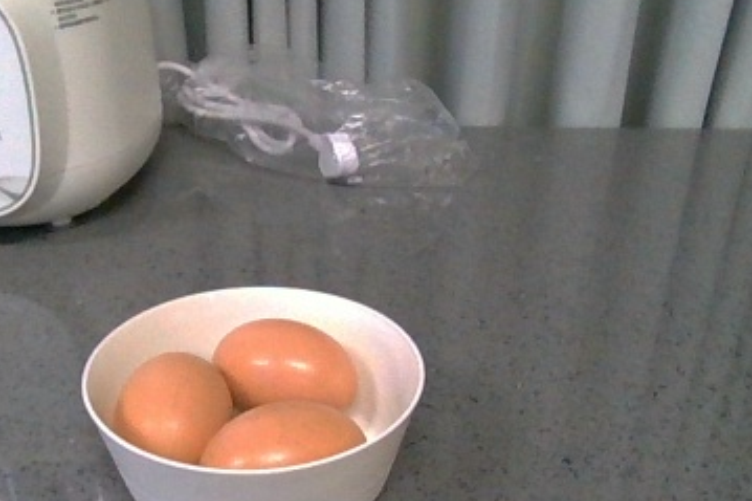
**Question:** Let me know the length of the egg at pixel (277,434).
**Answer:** It's 5.0 cm long.

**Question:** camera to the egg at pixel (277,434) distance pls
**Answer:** Close to 26.5 cm.

